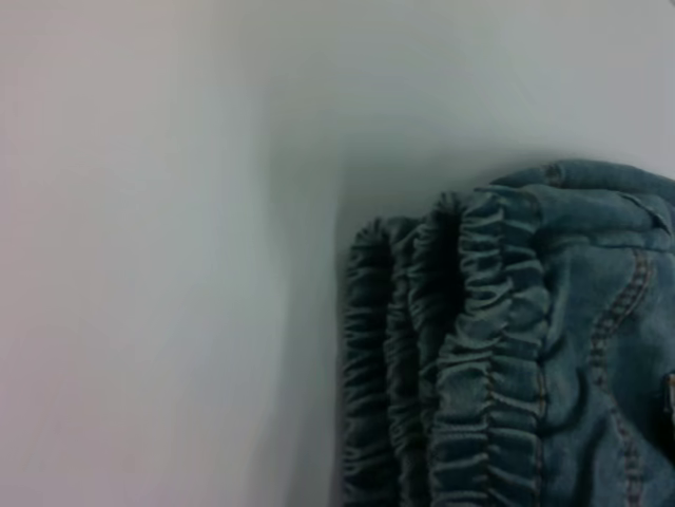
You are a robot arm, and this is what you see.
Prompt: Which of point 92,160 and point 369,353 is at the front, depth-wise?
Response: point 92,160

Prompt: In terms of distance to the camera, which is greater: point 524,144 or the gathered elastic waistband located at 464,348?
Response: point 524,144

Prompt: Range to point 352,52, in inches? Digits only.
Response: 9.0

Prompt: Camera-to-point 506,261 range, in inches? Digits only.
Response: 7.4

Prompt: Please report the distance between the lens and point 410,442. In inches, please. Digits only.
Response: 7.4

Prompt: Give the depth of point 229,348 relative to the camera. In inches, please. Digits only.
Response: 7.1

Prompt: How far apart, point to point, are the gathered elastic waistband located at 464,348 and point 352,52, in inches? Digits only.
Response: 4.4

